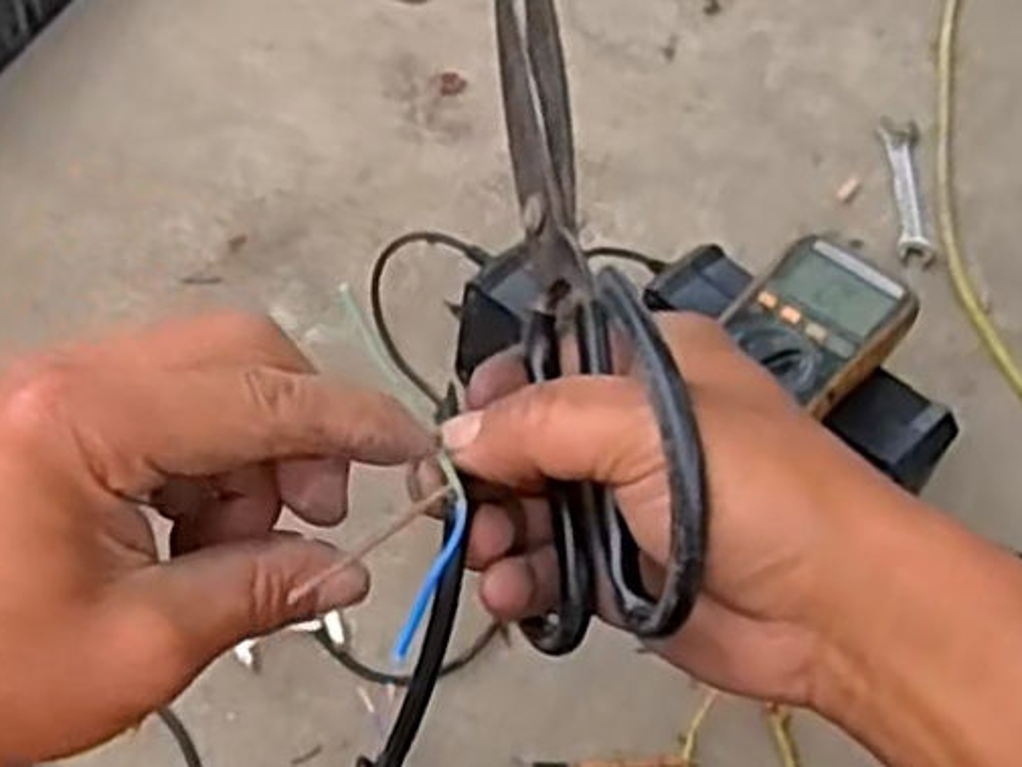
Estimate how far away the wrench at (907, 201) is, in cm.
102.2
